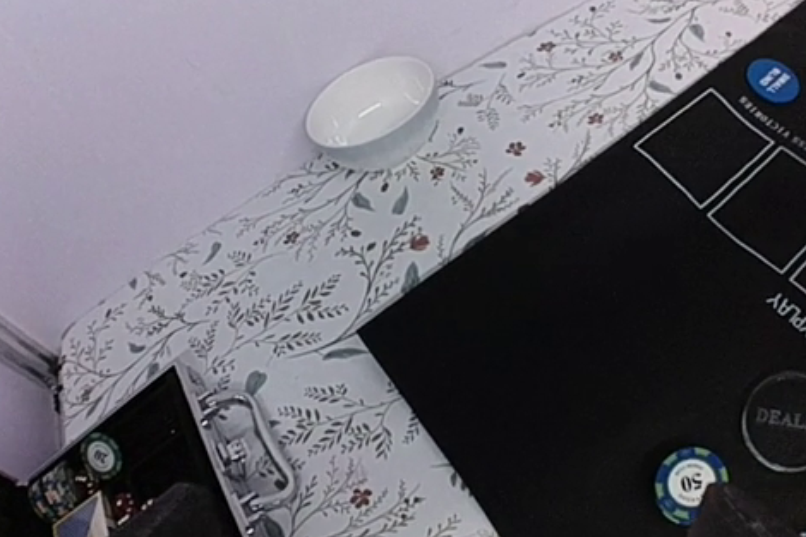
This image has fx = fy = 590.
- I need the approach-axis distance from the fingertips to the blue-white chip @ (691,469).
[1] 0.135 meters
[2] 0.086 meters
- [1]
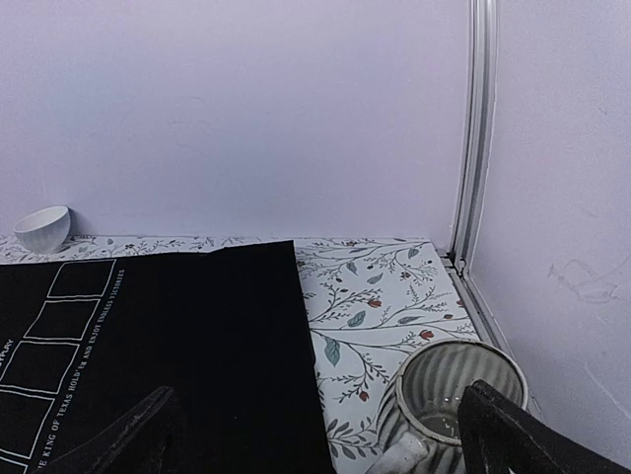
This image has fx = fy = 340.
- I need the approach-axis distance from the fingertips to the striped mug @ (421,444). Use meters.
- 0.024 meters
